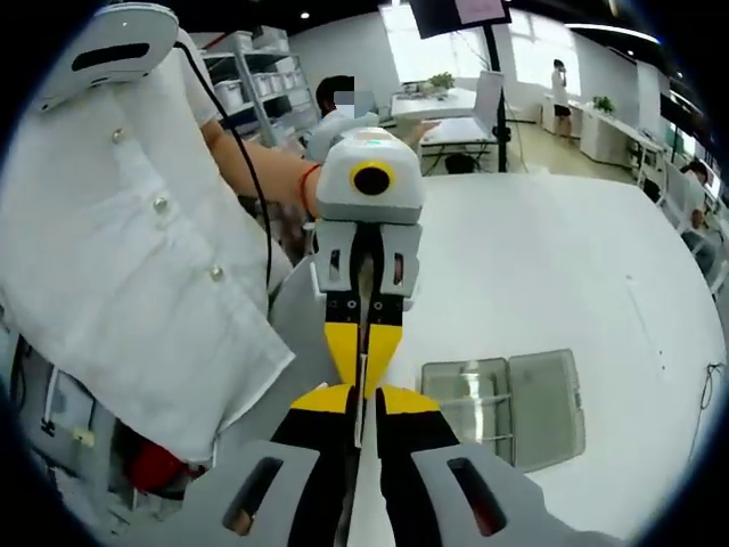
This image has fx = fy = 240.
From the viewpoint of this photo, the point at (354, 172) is 14 cm away.
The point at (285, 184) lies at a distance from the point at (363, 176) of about 17 cm.
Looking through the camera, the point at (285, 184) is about 27 cm away.
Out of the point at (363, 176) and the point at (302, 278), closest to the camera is the point at (363, 176).
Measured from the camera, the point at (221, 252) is 20 cm away.
